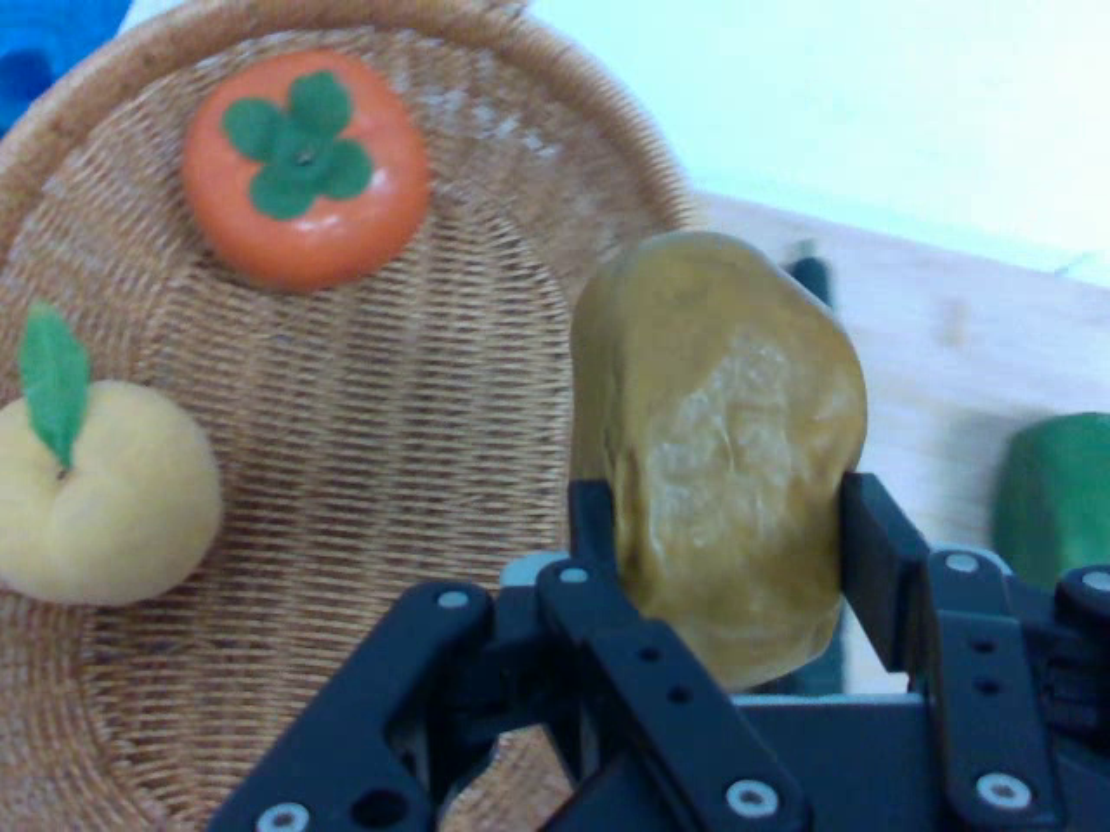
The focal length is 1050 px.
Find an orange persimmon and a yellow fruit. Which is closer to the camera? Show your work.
Orange persimmon: at (306, 174), depth ≈ 38.1 cm
Yellow fruit: at (113, 533), depth ≈ 33.8 cm
Comparison: 33.8 < 38.1
Answer: yellow fruit
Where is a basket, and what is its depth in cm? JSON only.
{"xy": [384, 415], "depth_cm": 41.5}
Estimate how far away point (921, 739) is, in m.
0.110
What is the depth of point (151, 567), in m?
0.350
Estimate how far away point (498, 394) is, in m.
0.419
